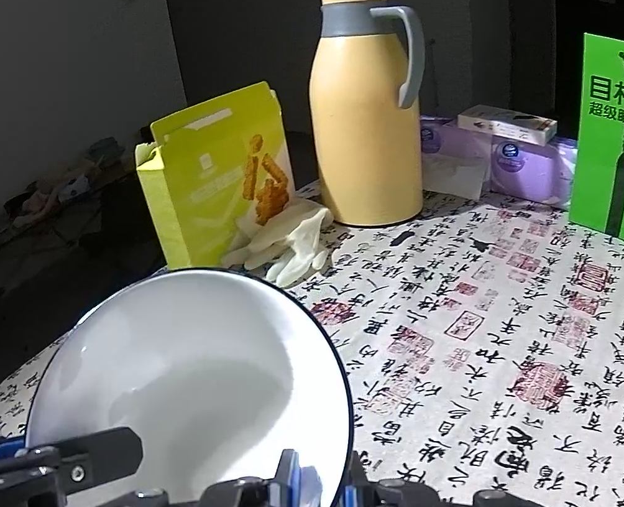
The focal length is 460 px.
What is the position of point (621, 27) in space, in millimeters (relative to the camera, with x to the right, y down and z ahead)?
(2713, -2243, 3154)

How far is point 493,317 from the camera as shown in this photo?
0.424 m

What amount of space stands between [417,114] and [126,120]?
2303 millimetres

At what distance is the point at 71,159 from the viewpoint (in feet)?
7.318

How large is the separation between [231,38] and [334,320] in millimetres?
2915

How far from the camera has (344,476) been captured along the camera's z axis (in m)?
0.107

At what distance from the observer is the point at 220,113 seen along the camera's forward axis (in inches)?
20.44

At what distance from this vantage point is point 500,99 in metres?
3.108

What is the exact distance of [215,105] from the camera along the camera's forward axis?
512 mm

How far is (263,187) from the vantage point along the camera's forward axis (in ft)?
1.945

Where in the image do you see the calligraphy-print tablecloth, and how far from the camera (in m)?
(565, 376), 0.341 m

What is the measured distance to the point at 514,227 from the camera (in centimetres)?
57.6

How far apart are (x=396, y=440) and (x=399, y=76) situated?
41.3 centimetres

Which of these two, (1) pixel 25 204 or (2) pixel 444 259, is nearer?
(2) pixel 444 259

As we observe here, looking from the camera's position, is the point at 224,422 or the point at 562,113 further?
the point at 562,113

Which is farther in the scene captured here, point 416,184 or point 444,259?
point 416,184

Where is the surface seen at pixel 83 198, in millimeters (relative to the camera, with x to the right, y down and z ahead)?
(-965, -275, 1807)

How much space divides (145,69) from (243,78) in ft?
2.472
